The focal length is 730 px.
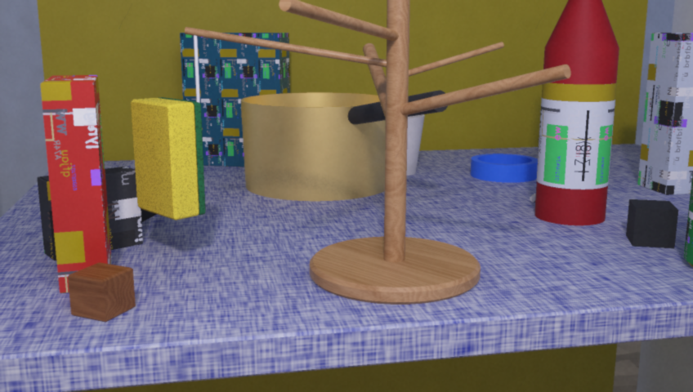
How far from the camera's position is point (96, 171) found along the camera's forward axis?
1.870 feet

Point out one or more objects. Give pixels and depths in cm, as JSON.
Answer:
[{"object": "sponge", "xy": [168, 157], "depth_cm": 61.0}, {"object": "block", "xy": [651, 223], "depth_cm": 70.1}, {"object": "pot", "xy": [316, 144], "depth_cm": 87.6}]

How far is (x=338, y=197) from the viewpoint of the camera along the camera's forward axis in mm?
897

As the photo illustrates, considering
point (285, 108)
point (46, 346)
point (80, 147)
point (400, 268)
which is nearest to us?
point (46, 346)

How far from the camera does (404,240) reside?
616mm

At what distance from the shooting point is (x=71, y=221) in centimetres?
57.3

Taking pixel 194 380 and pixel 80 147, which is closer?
pixel 194 380

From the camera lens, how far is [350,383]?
1349mm

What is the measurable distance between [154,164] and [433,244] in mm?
258

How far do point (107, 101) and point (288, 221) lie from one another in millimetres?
508

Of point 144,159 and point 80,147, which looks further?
point 144,159

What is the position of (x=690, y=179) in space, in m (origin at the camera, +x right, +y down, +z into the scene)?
(0.437, -0.021, 0.928)

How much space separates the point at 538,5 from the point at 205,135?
61.2 centimetres

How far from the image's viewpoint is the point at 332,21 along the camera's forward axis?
477mm

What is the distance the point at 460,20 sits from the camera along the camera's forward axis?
123.9 centimetres

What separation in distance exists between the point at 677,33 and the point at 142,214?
0.668 m

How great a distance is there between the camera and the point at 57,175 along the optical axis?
563 mm

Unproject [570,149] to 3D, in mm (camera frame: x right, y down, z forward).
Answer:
(235, -49, 768)
